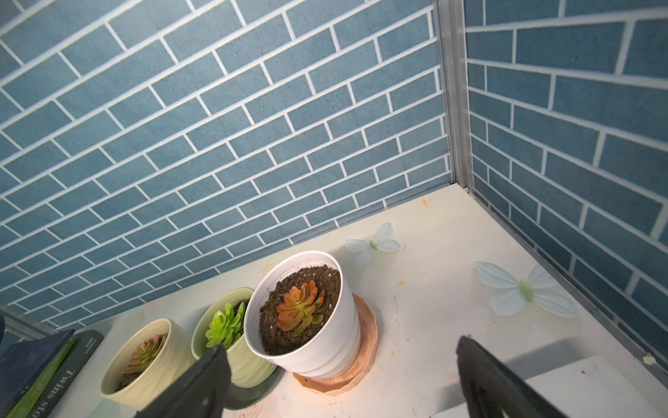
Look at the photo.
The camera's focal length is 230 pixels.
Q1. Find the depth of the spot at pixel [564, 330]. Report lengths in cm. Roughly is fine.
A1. 26

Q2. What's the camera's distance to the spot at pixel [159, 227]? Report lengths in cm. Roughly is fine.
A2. 54

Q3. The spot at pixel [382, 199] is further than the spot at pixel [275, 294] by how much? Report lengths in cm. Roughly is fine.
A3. 24

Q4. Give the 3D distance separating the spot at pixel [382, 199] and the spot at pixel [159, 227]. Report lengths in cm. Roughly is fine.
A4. 52

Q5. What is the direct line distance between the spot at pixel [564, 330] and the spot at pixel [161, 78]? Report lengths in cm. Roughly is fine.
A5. 65

